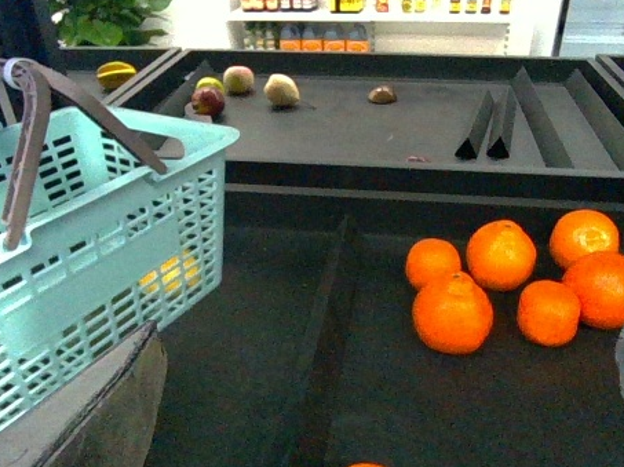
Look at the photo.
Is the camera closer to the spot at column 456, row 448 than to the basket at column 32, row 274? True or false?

false

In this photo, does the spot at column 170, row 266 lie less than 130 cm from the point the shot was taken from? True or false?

true

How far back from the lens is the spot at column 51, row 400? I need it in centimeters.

around 7.6 cm

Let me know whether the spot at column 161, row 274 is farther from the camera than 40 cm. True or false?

true

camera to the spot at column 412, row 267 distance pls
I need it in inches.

around 29.7 in

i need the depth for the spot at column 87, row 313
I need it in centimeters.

around 47.6 cm

